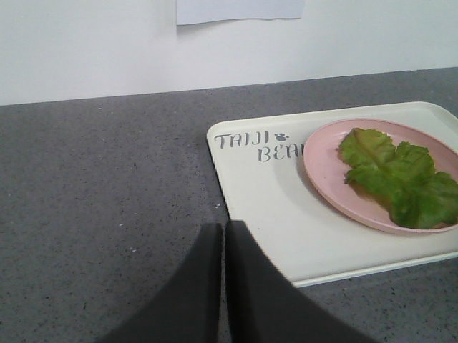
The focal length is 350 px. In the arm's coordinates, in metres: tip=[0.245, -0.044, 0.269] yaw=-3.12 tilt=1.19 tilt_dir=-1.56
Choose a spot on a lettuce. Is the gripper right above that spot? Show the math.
Lettuce: pixel (396, 178)
Going straight down, the gripper lands: below the picture
Offset right in the picture ≈ 0.223 m
Offset up in the picture ≈ 0.223 m
Picture right, in the arm's axes = (cos(yaw), sin(yaw)) = (cos(-3.12), sin(-3.12)) = (-1.000, -0.022)
Picture up, in the arm's axes = (-sin(yaw), cos(yaw)) = (0.022, -1.000)
Move = offset right × picture right + offset up × picture up = 0.223 × (-1.000, -0.022) + 0.223 × (0.022, -1.000) = (-0.218, -0.228) m
New position = tip + move = (0.245, -0.044) + (-0.218, -0.228) = (0.027, -0.272) m
Length of the move = √((-0.218)² + (-0.228)²) = 0.315 m
Lined up (within 0.02 m)? 0.315 ≥ 0.02, so no
